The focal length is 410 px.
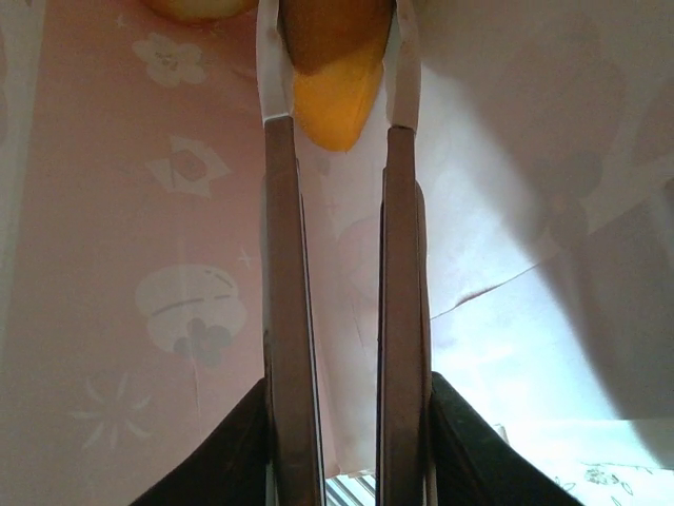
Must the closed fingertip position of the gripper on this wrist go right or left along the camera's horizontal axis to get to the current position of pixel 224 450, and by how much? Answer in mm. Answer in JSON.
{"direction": "left", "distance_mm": 19}

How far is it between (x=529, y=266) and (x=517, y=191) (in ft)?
0.11

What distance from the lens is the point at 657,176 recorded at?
0.460 ft

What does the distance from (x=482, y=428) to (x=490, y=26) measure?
160 millimetres

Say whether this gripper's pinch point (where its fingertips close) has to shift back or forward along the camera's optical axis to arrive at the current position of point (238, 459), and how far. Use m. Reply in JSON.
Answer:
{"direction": "back", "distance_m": 0.035}

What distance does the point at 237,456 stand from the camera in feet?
0.20

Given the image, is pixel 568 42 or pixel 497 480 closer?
pixel 497 480

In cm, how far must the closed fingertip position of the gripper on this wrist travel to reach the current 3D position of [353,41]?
10.6

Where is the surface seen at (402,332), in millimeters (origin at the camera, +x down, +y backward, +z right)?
(15, -84, 13)

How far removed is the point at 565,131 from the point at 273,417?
15.0 centimetres

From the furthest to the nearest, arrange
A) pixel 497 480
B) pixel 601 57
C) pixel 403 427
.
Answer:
1. pixel 601 57
2. pixel 403 427
3. pixel 497 480

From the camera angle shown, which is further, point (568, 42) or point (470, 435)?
point (568, 42)

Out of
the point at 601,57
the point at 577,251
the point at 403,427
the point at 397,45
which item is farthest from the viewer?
the point at 577,251

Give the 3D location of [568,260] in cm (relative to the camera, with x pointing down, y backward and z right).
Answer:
(0.2, -16.9, 9.5)

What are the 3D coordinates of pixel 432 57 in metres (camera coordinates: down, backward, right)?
(-0.090, -0.185, 0.043)

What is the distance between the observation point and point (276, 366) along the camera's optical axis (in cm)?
7.9

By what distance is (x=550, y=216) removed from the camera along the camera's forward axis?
0.17 meters

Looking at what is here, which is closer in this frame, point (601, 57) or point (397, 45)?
point (397, 45)

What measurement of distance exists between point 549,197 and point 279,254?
0.426 feet

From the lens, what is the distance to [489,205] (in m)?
0.19

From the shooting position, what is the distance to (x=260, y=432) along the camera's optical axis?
2.82 inches

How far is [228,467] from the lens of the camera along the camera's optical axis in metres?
0.06

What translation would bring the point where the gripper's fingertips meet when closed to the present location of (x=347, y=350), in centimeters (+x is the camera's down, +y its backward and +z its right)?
(3.5, -19.9, 0.4)

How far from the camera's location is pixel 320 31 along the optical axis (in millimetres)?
126

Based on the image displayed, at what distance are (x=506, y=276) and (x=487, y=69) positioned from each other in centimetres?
9.2

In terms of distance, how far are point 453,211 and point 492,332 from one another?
0.06 metres

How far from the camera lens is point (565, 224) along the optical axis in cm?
16.6
